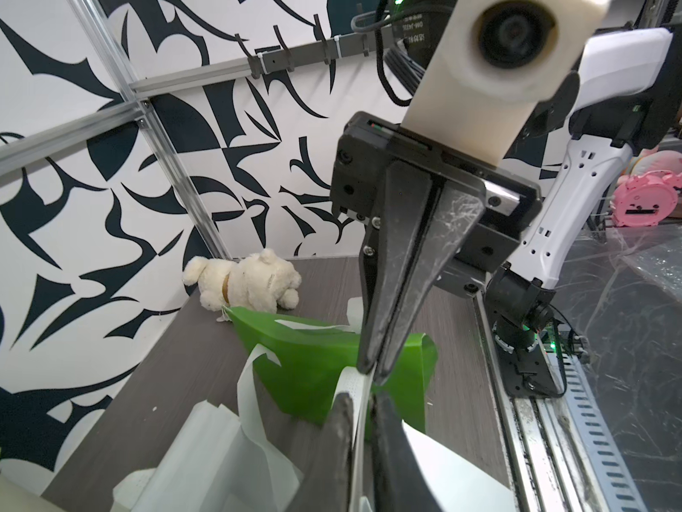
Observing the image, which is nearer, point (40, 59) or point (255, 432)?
point (255, 432)

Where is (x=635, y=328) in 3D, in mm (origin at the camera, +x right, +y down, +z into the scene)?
(502, 116, 462)

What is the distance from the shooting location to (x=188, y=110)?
2.279ft

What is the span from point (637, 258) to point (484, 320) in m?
0.36

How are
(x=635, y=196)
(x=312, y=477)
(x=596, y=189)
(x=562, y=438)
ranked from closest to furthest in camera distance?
(x=312, y=477), (x=596, y=189), (x=562, y=438), (x=635, y=196)

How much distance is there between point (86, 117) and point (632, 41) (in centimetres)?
86.3

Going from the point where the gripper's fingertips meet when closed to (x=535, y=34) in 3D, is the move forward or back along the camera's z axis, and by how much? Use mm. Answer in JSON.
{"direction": "back", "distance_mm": 24}

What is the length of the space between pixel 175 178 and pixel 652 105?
94.3 cm

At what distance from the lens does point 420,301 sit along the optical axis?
0.348ft

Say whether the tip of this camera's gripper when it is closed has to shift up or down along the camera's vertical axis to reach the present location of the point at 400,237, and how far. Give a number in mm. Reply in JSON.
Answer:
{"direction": "up", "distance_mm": 55}

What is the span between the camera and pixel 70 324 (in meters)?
0.57

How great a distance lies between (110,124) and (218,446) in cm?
67.6

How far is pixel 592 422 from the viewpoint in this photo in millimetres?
387

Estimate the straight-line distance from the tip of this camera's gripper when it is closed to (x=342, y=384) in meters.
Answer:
0.17

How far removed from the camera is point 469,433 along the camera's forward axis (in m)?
0.42

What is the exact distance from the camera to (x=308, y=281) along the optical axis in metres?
0.74

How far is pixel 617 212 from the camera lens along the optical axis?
0.63 metres

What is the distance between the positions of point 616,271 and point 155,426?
92.4 centimetres

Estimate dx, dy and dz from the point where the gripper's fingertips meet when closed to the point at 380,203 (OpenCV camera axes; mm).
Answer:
(12, -69, 30)

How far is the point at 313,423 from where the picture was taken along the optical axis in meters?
0.47

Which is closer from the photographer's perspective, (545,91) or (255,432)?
(545,91)

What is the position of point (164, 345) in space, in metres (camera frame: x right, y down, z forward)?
(-0.402, 0.190, 0.686)

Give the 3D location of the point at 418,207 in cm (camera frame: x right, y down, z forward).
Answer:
(3.3, -1.9, 11.8)

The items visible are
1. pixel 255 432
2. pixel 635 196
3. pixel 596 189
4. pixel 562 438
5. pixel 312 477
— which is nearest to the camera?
pixel 312 477

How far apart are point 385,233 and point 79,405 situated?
740mm

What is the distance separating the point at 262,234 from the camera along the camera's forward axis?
0.89 meters
